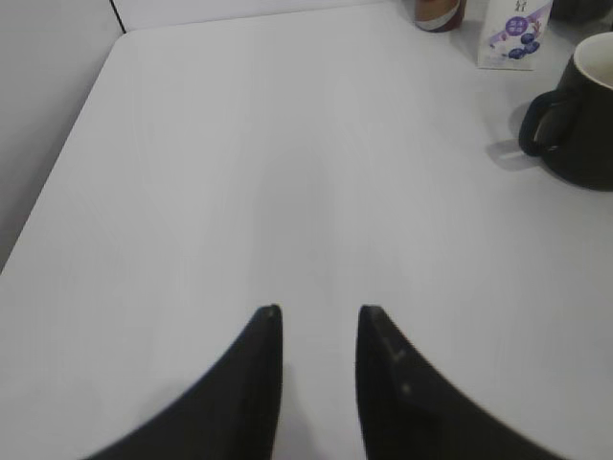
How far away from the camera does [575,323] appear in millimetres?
293

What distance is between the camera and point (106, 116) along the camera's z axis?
19.45 inches

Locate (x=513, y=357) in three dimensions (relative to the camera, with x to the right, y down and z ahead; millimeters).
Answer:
(123, 86, 283)

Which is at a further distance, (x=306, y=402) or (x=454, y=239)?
(x=454, y=239)

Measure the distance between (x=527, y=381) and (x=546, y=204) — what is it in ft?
0.475

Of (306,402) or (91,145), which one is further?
(91,145)

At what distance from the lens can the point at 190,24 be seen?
615 millimetres

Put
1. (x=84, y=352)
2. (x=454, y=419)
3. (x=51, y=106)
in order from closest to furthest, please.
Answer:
(x=454, y=419)
(x=84, y=352)
(x=51, y=106)

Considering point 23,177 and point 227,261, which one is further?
point 23,177

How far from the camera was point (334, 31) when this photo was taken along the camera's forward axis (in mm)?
568

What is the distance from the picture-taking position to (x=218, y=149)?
44.2 cm

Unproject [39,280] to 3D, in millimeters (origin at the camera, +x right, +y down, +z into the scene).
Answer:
(-201, 50, 358)

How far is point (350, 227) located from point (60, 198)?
256mm

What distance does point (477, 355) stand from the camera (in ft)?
0.939

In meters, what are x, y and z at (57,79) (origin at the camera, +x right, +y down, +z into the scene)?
(-0.263, -0.142, 0.503)

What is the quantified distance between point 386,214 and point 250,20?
36.8 cm

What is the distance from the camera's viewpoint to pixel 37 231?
39.3cm

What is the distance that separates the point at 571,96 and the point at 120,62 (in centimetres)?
48.0

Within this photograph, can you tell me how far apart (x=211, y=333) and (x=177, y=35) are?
427 millimetres

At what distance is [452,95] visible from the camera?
18.16 inches

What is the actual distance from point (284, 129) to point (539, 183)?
8.88 inches

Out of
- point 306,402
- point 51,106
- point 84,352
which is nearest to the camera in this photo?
point 306,402

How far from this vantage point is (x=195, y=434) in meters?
0.067
